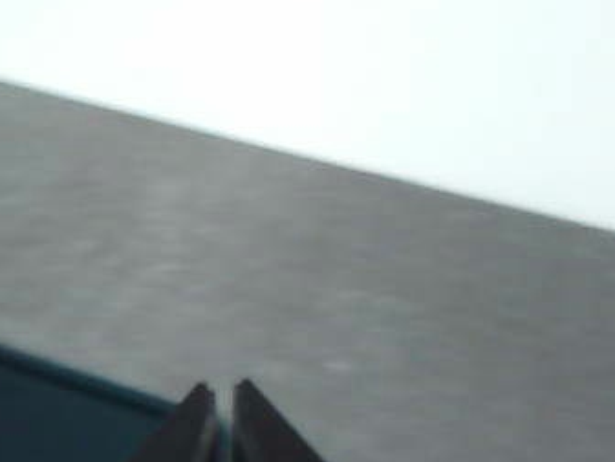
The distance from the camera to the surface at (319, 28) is 28.1 inches.
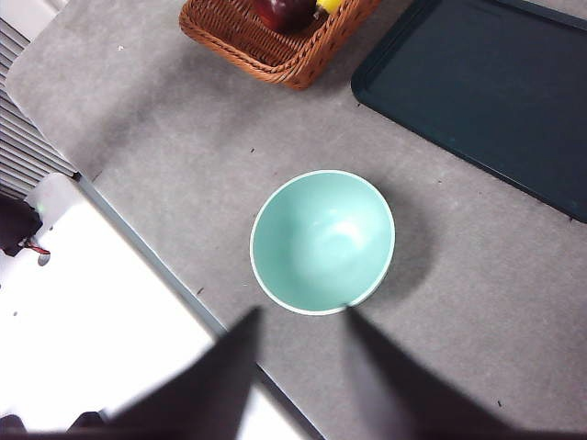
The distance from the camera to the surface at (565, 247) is 12.3 inches.
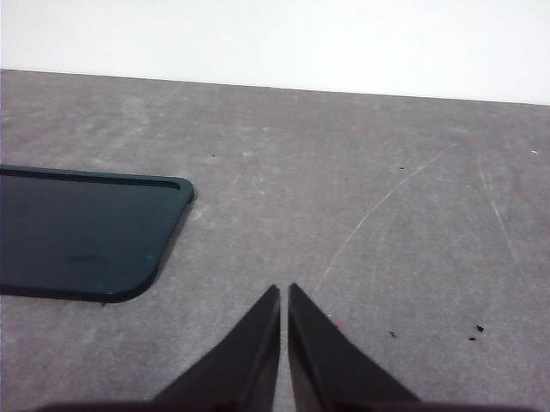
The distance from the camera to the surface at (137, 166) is 16.5 inches.
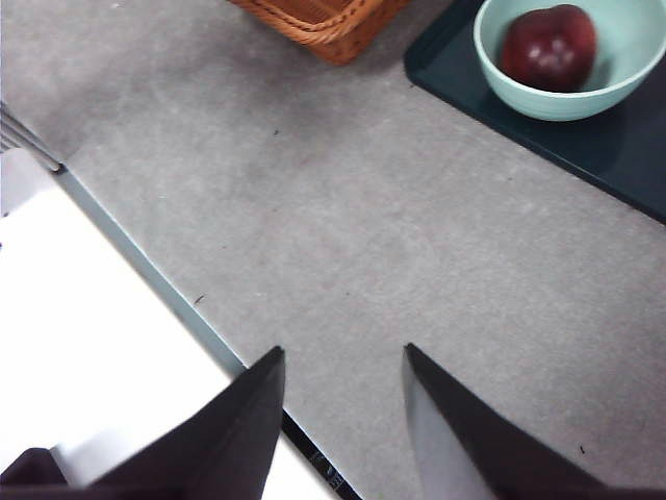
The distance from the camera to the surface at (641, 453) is 10.1 inches.
